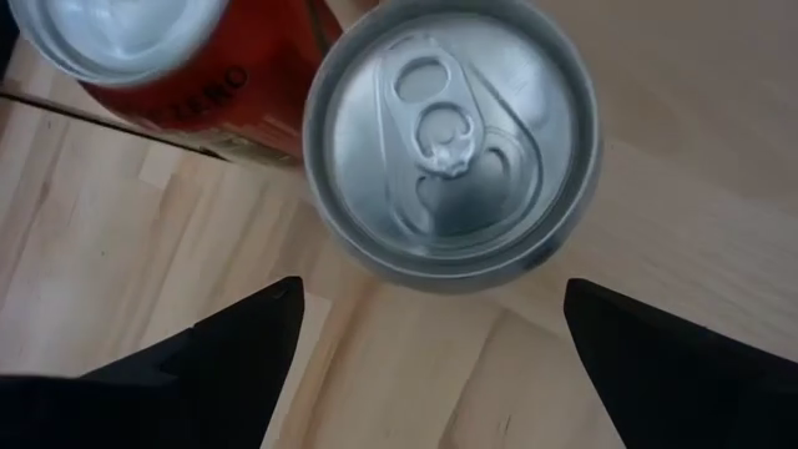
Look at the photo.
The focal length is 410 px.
[INFO] fingertip move to the red can: 5.4 cm to the left / 5.8 cm up / 0.3 cm back
